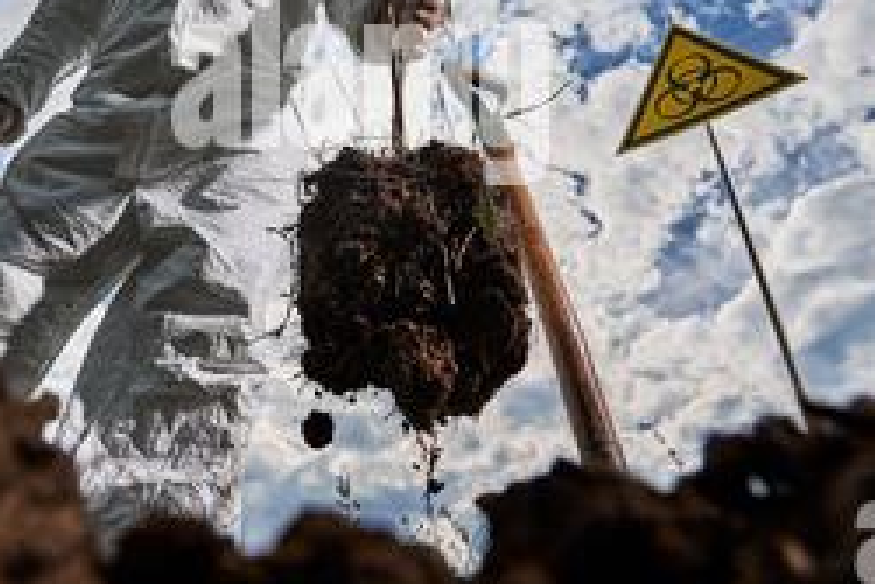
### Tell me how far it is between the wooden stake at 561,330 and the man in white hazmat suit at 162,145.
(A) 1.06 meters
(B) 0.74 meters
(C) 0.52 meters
B

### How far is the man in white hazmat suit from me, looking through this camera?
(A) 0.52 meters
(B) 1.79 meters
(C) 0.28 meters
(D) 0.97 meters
B

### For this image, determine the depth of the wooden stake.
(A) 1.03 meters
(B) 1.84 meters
B

